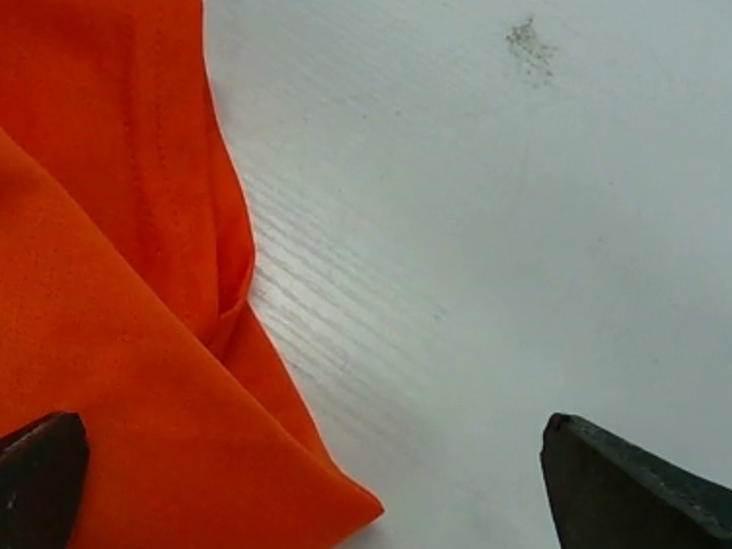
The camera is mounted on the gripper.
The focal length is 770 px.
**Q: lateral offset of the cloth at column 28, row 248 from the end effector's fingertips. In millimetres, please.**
left 55 mm

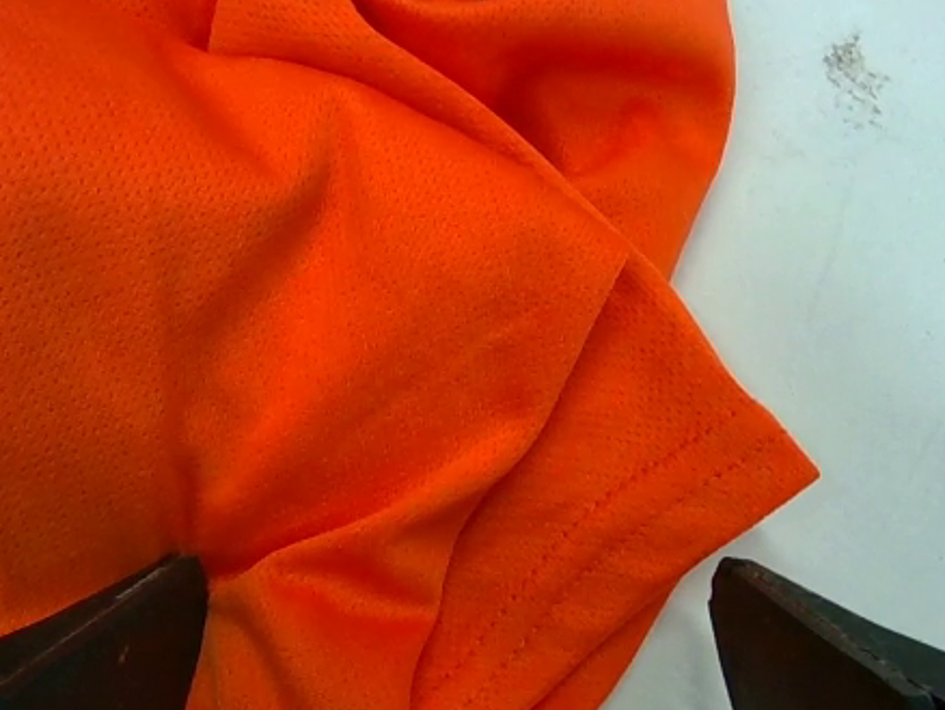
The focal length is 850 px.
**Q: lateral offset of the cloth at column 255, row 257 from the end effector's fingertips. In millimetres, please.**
left 30 mm

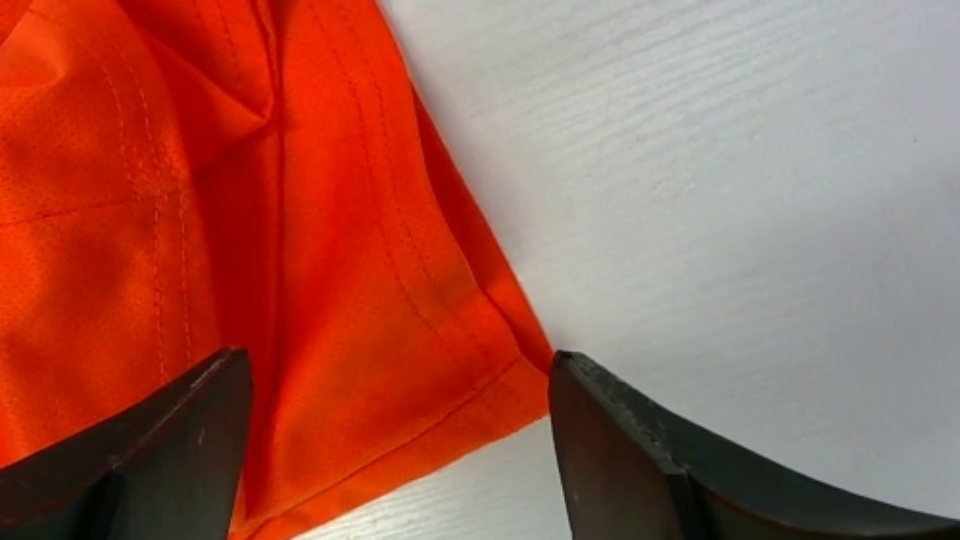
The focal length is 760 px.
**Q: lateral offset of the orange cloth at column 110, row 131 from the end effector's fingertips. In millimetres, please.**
left 63 mm

